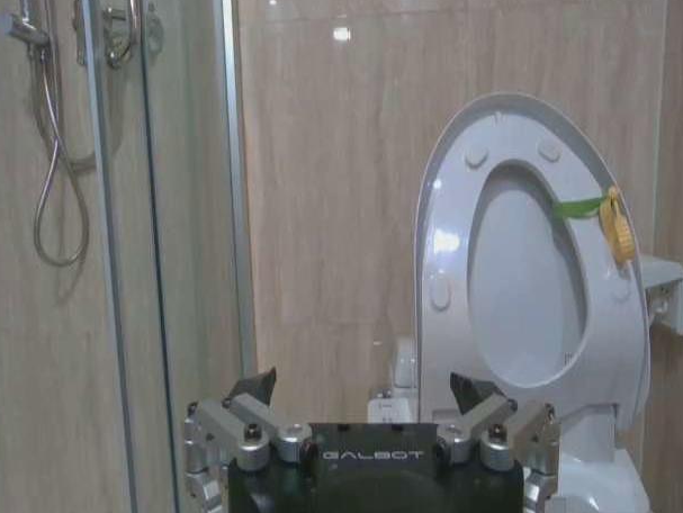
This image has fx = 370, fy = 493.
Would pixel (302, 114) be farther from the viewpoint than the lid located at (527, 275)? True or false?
True.
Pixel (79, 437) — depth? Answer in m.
Estimated at 0.960 m.
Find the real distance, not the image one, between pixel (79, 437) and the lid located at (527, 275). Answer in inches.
Looks like 43.9 in.
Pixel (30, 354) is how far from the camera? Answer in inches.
About 37.7 in from the camera.
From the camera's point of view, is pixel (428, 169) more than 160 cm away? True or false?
False.
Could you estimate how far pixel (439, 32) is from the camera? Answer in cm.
Depth: 86.2 cm.
